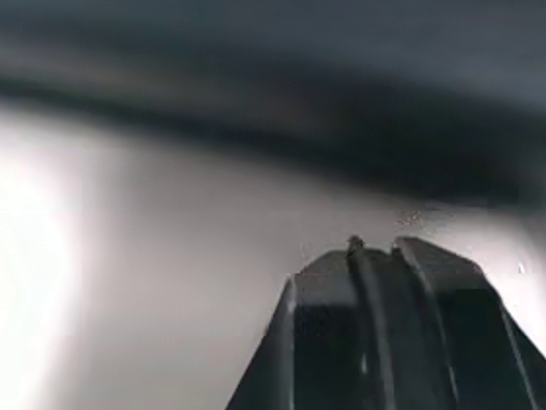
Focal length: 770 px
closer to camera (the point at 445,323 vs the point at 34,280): The point at 445,323
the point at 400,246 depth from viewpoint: 82 mm
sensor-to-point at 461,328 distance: 69 mm
